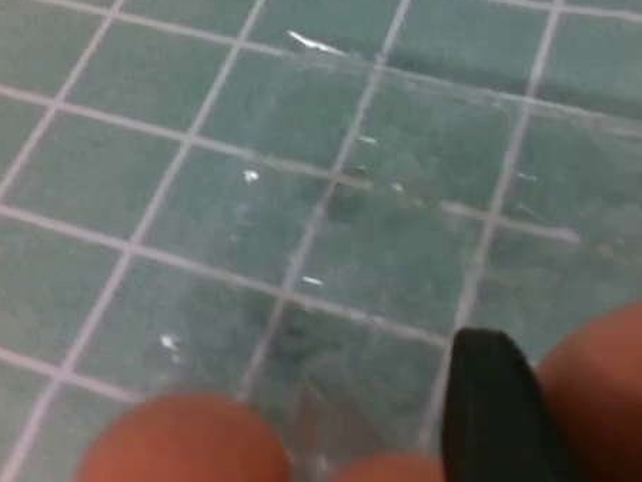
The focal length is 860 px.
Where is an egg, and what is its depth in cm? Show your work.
Position in the image: (190, 442)
Endpoints: (93, 443), (280, 443)
Size in pixels = 280 - 93 = 187 px
True size ≈ 3.9 cm
Distance = focal length × true size / size in pixels = 860 × 3.9 / 187 = 17.9 cm
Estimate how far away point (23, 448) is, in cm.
22.3
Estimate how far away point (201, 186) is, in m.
0.26
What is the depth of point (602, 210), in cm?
24.3
